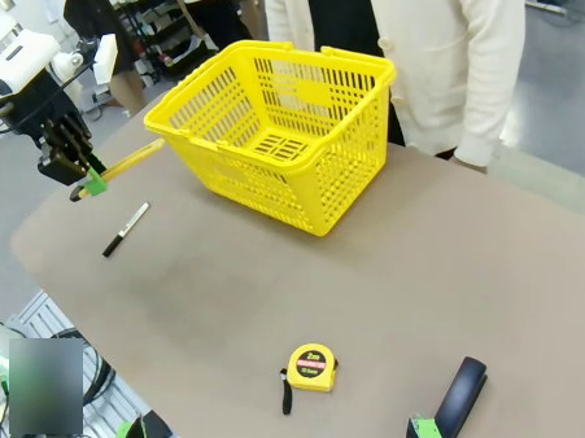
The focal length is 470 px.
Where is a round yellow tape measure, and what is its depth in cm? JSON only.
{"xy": [313, 363], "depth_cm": 58.3}
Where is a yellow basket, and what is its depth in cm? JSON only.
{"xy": [278, 126], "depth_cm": 89.2}
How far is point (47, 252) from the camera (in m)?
0.939
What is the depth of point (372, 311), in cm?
62.4
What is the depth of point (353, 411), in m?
0.555
